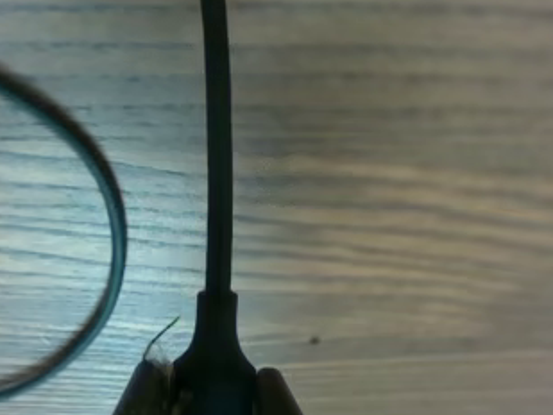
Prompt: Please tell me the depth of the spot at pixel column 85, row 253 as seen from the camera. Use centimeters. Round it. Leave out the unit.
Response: 17

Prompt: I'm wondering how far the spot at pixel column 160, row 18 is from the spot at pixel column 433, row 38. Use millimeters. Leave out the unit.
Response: 68

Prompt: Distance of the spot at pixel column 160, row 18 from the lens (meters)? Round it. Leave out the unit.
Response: 0.13

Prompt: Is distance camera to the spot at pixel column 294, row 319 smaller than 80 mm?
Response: no

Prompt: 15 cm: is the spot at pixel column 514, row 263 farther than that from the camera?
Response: yes

